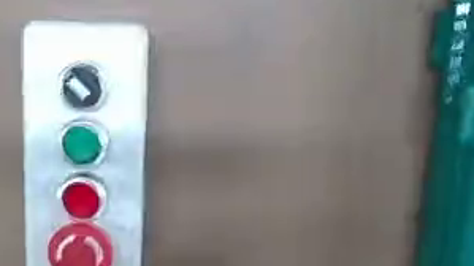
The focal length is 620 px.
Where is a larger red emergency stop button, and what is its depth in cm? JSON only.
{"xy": [80, 252], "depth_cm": 36.7}
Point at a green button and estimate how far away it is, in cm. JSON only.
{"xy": [83, 144], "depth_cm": 35.7}
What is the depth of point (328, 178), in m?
0.440
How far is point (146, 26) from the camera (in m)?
0.414
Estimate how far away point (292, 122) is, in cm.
43.0
